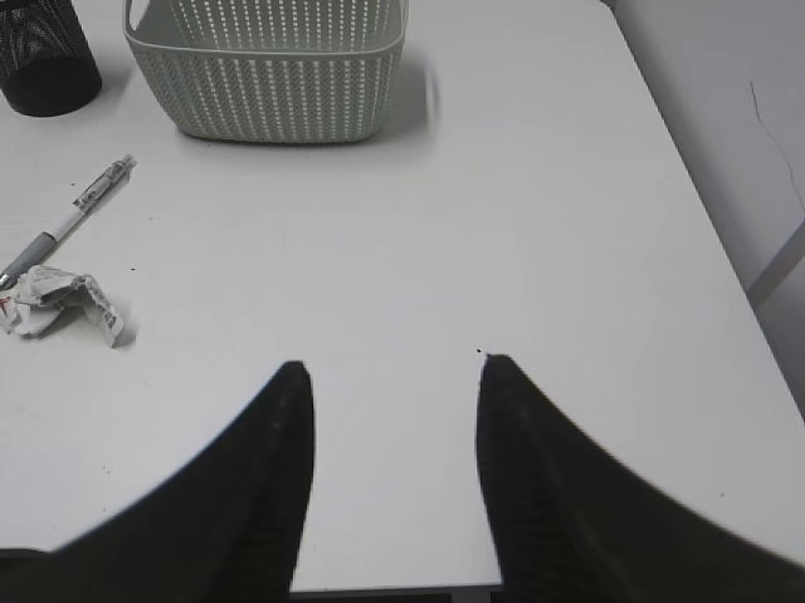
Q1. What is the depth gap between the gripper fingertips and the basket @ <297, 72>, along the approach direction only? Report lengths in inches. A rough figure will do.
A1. 14in

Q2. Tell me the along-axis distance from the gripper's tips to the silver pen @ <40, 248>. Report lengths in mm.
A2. 299mm

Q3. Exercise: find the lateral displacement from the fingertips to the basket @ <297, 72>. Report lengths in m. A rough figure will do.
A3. left by 0.06m

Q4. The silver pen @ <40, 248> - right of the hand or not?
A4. no

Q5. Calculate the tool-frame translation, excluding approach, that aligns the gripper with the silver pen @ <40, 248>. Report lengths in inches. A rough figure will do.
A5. left by 9in and down by 3in

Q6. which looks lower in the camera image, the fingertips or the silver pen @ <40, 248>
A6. the fingertips

